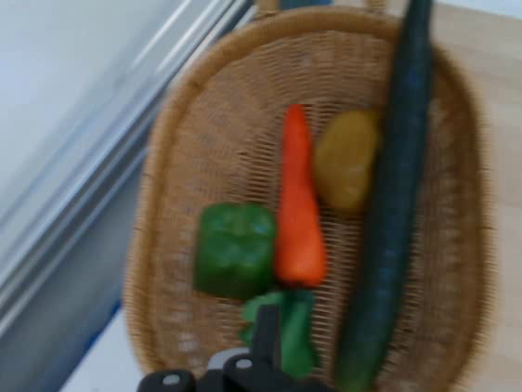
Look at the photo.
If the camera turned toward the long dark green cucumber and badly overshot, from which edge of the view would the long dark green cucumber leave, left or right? left
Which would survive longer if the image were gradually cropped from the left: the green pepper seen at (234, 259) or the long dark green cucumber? the long dark green cucumber
